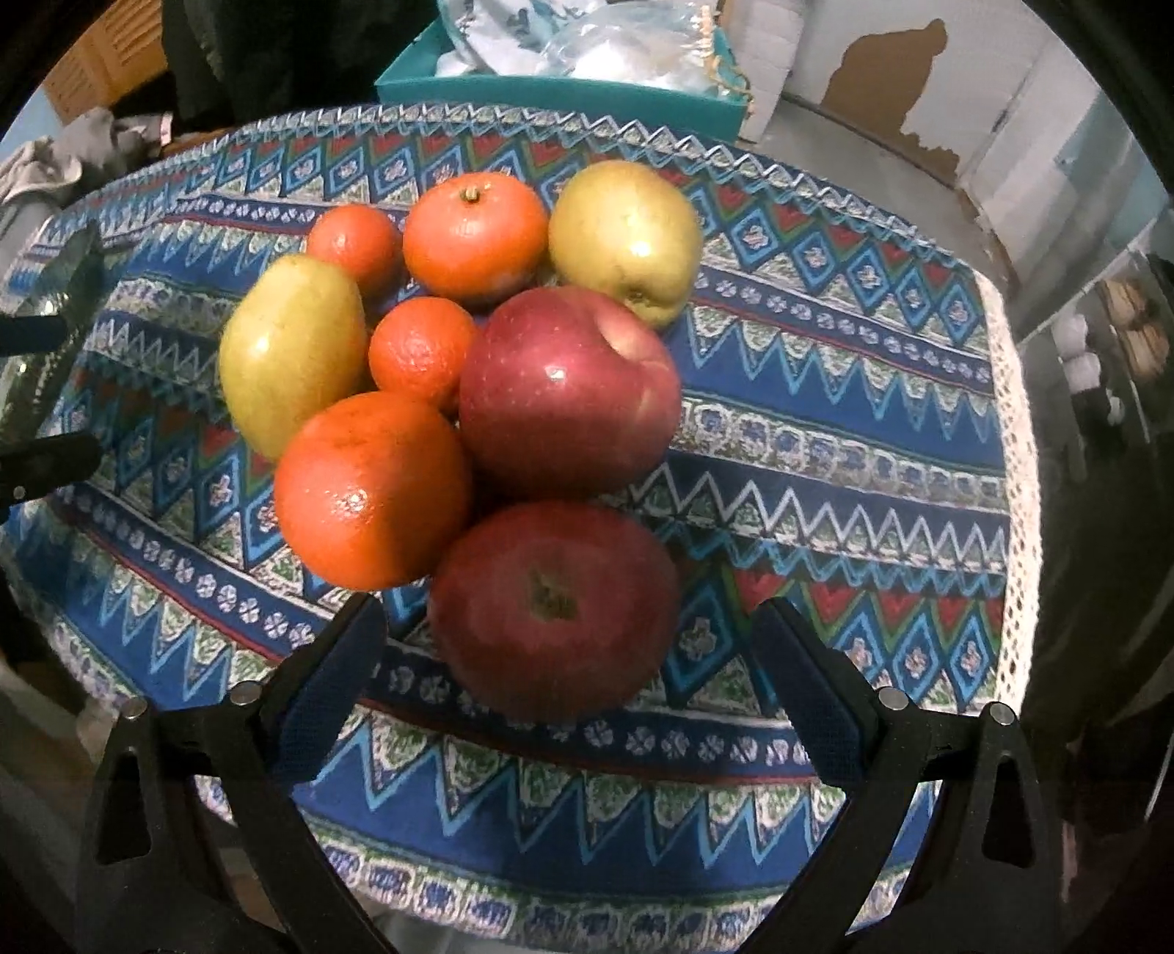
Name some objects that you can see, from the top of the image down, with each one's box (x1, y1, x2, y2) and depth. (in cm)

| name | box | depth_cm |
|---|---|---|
| teal box | [376, 21, 750, 142] | 29.9 |
| yellow pear | [549, 160, 703, 329] | 14.0 |
| orange fruit | [404, 172, 548, 304] | 15.4 |
| orange fruit | [305, 204, 402, 299] | 16.0 |
| yellow pear | [219, 255, 368, 461] | 13.0 |
| red apple | [459, 286, 681, 498] | 12.0 |
| orange fruit | [368, 296, 476, 415] | 14.8 |
| orange fruit | [274, 391, 472, 590] | 11.3 |
| red apple | [428, 501, 680, 722] | 10.4 |

